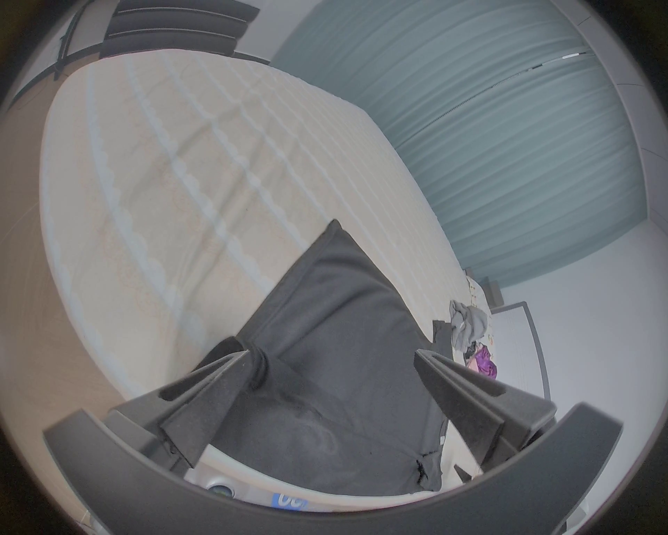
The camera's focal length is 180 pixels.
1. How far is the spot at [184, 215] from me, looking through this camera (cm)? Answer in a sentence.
The estimated depth of the spot at [184, 215] from the camera is 14.0 cm.
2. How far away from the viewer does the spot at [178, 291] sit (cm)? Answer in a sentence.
Seen from the camera, the spot at [178, 291] lies at a depth of 12.1 cm.
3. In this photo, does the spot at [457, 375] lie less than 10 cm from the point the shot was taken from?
Yes.
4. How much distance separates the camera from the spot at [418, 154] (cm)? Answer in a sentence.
Along the camera's viewing axis, the spot at [418, 154] is 123.2 cm out.
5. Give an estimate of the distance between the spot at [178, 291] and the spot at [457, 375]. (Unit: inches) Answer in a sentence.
The distance from the spot at [178, 291] to the spot at [457, 375] is 7.5 in.
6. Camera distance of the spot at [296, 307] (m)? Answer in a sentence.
The z-distance from the camera to the spot at [296, 307] is 0.190 m.
